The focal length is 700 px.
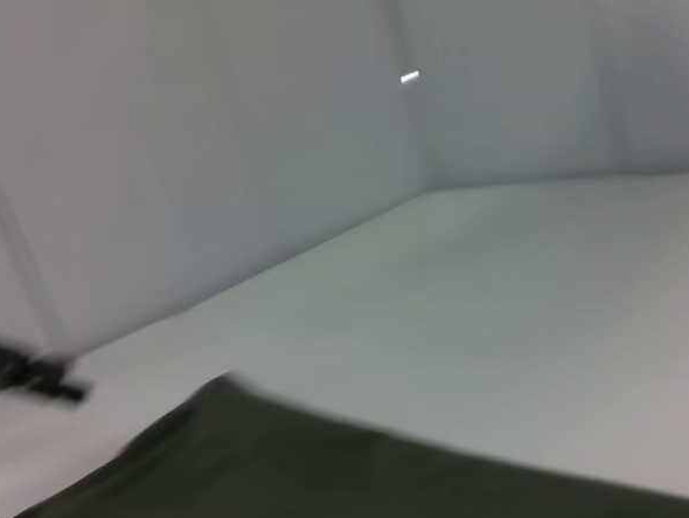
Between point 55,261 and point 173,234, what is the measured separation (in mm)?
164

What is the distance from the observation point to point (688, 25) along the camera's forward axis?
924mm

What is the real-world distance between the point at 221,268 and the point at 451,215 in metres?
0.372

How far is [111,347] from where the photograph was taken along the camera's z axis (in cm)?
92.0

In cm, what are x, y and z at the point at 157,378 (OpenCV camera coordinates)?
(-20.0, 12.8, 76.3)

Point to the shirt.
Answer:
[327,484]

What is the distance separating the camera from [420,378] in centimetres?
59.1

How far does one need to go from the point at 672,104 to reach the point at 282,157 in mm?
572

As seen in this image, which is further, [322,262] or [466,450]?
[322,262]

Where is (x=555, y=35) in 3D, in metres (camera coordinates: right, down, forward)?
(0.314, -0.332, 1.059)

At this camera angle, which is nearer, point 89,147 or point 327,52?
point 89,147

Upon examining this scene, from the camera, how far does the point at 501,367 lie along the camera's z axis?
1.874 feet

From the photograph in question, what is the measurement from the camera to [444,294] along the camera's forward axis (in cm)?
78.0

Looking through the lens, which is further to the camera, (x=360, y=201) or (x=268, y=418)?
(x=360, y=201)

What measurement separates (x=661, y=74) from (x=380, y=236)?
461mm

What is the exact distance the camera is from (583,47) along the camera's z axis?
1036 mm

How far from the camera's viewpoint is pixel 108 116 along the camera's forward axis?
938 mm

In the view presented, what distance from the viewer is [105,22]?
3.056 ft
